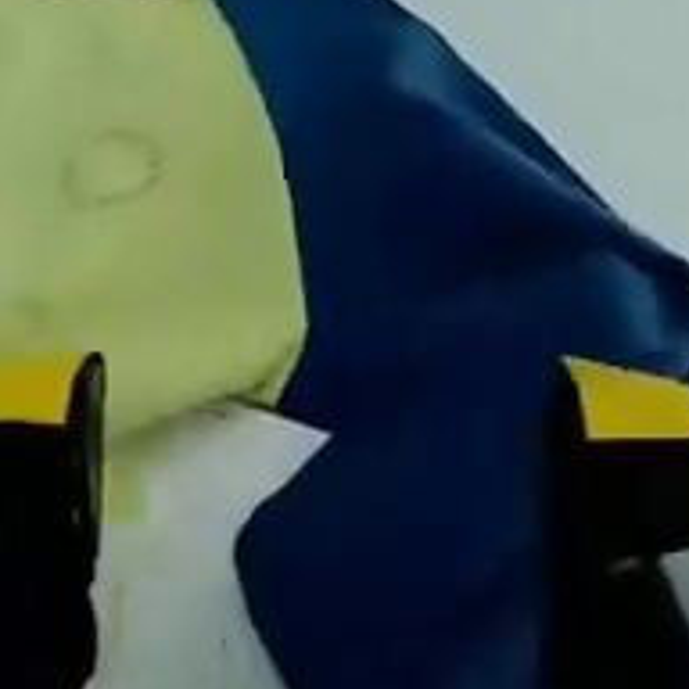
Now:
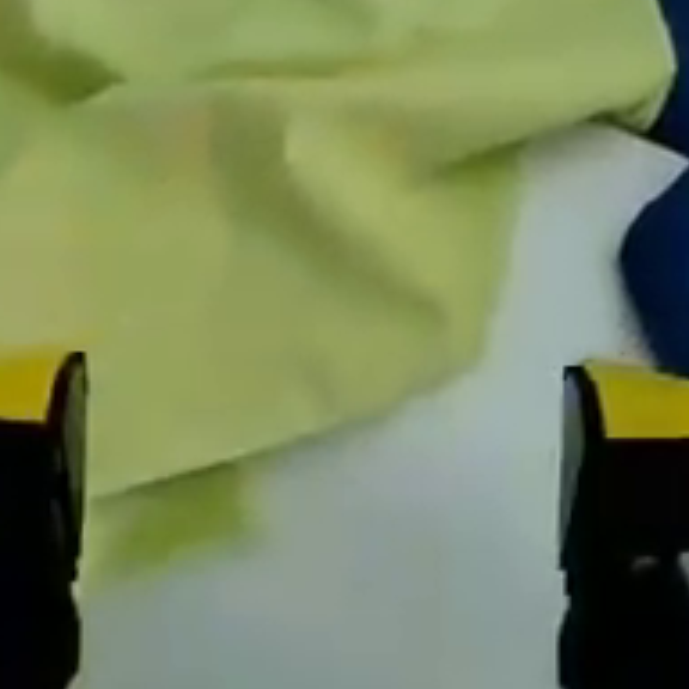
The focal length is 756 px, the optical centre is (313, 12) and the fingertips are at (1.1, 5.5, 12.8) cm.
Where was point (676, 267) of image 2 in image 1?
[289, 577]
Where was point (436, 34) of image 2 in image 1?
[48, 309]
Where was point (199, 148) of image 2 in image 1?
out of view
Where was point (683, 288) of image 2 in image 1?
[296, 601]
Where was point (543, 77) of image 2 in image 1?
[157, 353]
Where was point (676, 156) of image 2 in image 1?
[310, 431]
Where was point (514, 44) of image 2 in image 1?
[130, 314]
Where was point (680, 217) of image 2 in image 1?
[299, 518]
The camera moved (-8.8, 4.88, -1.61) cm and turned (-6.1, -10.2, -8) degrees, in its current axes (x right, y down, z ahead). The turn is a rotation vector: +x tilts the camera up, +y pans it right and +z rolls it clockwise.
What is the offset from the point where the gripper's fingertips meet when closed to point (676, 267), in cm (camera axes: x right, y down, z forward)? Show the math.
In image 1: (289, 577)
Lens distortion: too large to triangulate
Estimated depth ≈ 16.4 cm
Right of the camera ≈ 8.9 cm
Down from the camera ≈ 6.3 cm
Offset = (right, down, depth) − fingertips = (8.9, 6.3, 16.4) − (1.1, 5.5, 12.8) = (7.8, 0.8, 3.6) cm
Between the fingers? no
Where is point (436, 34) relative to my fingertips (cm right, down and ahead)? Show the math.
In image 1: (48, 309)
Lens distortion: too large to triangulate
Estimated depth ≈ 23.5 cm
Right of the camera = (x − centre x) × depth ÷ focal length = (436 − 313) × 23.5 ÷ 756 = 3.8 cm
Down from the camera = (y − centre y) × depth ÷ focal length = (34 − 12) × 23.5 ÷ 756 = 0.7 cm
Offset = (right, down, depth) − fingertips = (3.8, 0.7, 23.5) − (1.1, 5.5, 12.8) = (2.7, -4.8, 10.7) cm
Between the fingers? no
